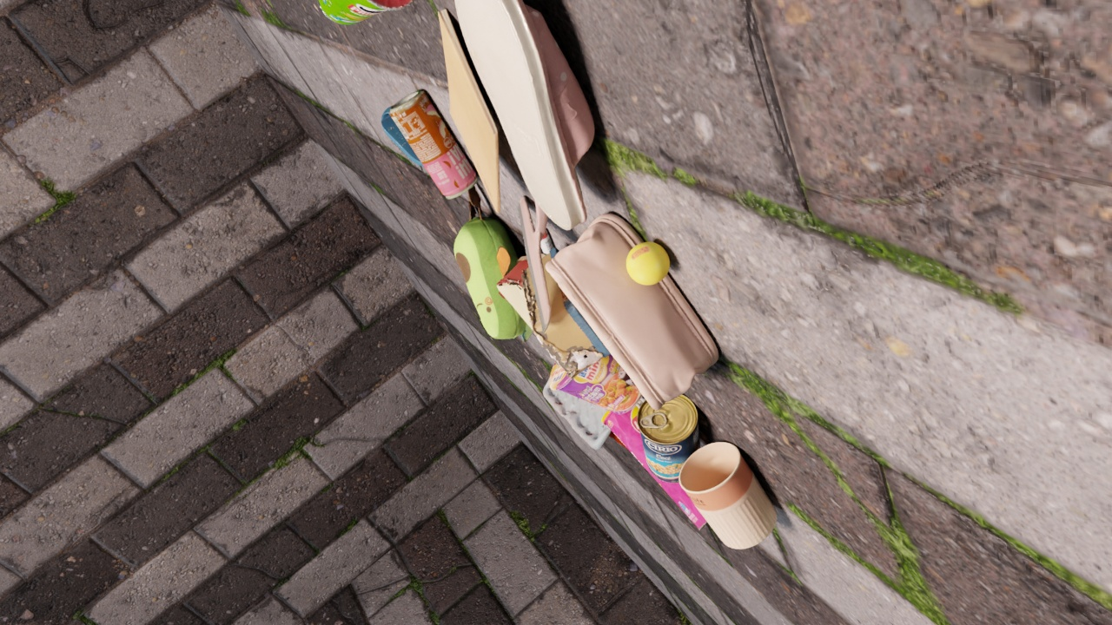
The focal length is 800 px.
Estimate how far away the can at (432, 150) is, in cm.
111.7
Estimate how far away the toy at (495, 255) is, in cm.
122.6
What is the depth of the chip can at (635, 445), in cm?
115.6
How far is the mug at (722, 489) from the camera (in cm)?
98.9
